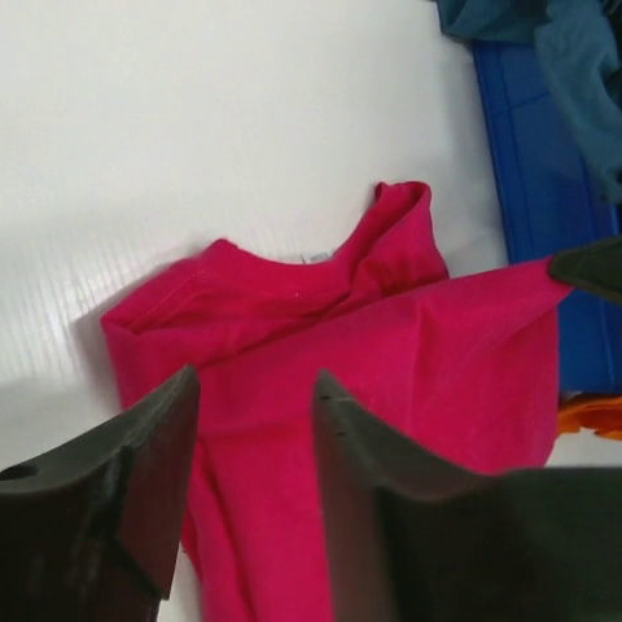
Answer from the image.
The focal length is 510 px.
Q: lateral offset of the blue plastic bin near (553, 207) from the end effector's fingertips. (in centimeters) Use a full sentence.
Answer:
To line the gripper up with the blue plastic bin, it needs to move 24.0cm right.
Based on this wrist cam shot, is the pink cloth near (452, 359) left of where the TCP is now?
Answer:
No.
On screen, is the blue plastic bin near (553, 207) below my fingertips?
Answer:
No.
